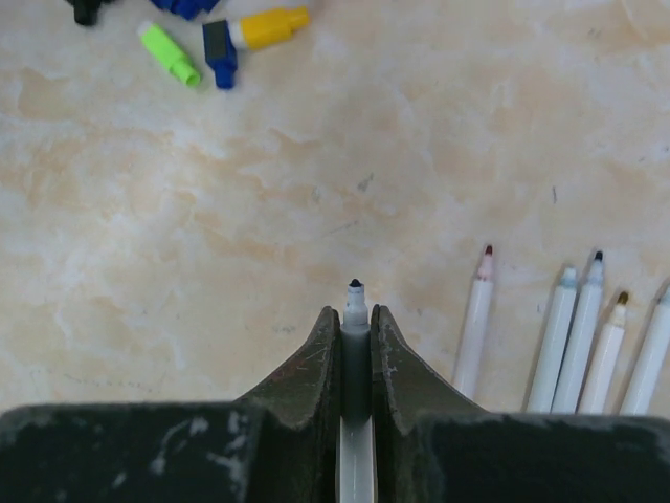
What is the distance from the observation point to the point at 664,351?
184mm

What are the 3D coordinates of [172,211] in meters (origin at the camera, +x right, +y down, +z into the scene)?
(-0.084, -0.021, 0.243)

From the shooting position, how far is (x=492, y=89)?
217mm

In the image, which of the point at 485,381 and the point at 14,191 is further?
the point at 14,191

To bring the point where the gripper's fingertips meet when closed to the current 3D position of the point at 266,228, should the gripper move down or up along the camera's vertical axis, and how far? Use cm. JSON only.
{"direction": "up", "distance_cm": 3.3}

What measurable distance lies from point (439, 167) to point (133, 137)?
16.3 centimetres

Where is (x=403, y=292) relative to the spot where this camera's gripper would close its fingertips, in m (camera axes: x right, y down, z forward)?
(0.024, -0.002, 0.067)

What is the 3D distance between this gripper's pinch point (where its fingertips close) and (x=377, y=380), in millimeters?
60

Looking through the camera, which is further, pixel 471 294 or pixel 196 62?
pixel 196 62

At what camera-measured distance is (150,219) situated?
0.802ft

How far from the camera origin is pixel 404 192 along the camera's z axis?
22.1 centimetres

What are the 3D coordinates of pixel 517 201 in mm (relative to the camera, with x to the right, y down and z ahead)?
(88, -24, 210)

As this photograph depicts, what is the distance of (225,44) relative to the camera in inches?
9.18

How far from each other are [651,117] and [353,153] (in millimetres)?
144

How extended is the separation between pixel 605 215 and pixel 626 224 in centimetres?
1.0

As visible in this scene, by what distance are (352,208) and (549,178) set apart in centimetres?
9.6

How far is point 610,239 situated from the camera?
20.0 cm

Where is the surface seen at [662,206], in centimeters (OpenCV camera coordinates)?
(15.2, -2.1, 19.7)

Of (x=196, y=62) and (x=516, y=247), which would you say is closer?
(x=516, y=247)

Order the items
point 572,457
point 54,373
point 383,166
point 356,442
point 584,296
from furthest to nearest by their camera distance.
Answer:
point 54,373, point 383,166, point 584,296, point 356,442, point 572,457

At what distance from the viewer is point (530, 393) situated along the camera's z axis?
200 millimetres

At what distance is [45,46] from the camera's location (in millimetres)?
267

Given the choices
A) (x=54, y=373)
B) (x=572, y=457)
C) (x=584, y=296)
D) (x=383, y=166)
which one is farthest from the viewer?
(x=54, y=373)

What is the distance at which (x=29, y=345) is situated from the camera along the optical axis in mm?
250

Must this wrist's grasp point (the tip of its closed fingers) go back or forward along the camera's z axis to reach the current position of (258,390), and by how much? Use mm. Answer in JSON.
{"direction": "back", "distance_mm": 64}

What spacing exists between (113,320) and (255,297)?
0.253ft

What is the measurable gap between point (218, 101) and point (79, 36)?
0.09m
